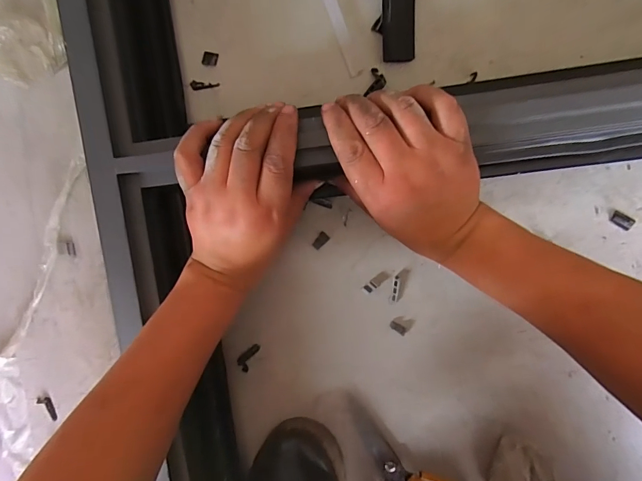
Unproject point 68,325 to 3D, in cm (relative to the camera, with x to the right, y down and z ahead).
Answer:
(-27.5, 9.3, 41.0)

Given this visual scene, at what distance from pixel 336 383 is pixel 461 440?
0.455 feet

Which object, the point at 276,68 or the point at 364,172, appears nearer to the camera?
the point at 364,172

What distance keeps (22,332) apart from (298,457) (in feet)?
1.065

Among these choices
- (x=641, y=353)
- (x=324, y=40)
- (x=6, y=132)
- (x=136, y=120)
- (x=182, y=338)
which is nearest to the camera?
(x=641, y=353)

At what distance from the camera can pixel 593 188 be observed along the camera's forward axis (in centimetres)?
34.3

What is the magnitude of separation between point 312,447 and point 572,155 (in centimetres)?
35.8

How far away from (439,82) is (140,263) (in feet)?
1.003

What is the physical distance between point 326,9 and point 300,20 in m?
0.026

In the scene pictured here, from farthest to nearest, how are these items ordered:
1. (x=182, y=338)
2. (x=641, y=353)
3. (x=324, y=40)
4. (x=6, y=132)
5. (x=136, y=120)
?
(x=6, y=132) > (x=324, y=40) > (x=136, y=120) > (x=182, y=338) > (x=641, y=353)

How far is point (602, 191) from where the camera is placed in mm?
343

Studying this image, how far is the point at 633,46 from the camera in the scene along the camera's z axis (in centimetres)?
32.3

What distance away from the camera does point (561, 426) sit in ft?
1.226

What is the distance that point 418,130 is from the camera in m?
0.254

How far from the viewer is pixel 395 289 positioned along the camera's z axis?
364mm

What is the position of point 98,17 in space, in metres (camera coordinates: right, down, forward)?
(-0.172, -0.173, 0.291)

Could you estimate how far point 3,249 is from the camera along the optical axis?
1.275ft

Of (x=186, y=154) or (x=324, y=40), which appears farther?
(x=324, y=40)

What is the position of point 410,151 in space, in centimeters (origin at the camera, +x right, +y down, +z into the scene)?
(6.1, -6.0, 25.5)

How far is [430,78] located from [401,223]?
157mm

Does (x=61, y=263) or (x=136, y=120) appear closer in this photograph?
(x=136, y=120)

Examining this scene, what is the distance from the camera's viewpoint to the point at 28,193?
39.1cm

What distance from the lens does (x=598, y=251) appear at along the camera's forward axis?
1.141ft
